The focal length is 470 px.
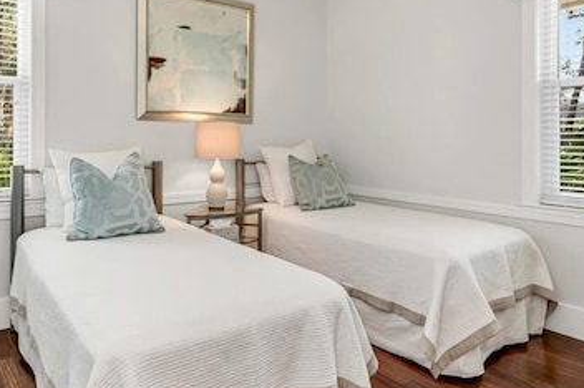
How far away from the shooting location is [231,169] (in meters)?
3.67

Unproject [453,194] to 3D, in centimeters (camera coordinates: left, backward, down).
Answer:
(-111, -337, -1)

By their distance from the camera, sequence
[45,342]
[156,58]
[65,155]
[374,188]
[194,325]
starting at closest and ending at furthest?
[194,325], [45,342], [65,155], [156,58], [374,188]

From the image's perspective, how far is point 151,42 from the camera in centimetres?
310

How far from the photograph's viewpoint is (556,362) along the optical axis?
259cm

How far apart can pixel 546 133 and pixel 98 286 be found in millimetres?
2647

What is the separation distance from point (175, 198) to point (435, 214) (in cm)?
183

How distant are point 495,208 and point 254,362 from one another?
222 cm

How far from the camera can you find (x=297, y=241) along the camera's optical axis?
3.13 m

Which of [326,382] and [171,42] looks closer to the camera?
[326,382]

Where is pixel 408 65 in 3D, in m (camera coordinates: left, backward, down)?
(-0.88, -3.54, -0.99)

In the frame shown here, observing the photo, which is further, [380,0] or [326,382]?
[380,0]

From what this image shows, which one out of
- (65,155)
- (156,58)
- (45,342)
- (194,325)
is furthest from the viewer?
(156,58)

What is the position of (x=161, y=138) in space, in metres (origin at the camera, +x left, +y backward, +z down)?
(0.94, -3.25, -0.40)

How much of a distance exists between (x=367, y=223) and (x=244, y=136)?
1.30 meters

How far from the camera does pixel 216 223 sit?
3457 mm

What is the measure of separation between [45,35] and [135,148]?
88 centimetres

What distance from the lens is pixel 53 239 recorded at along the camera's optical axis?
2.36 m

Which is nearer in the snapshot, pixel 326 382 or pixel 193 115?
pixel 326 382

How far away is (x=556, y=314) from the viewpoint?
294 centimetres

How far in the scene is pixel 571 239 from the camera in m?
2.84

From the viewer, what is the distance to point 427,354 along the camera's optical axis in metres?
2.34

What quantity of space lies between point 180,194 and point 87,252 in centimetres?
127
